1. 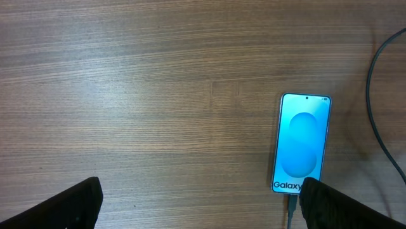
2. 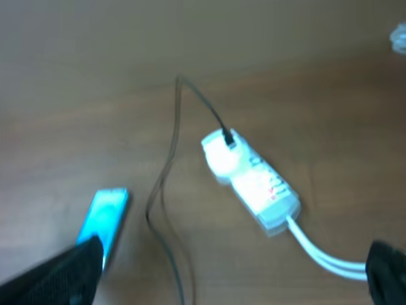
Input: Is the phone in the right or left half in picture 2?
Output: Left.
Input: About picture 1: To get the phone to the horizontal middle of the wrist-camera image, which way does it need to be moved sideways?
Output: Left.
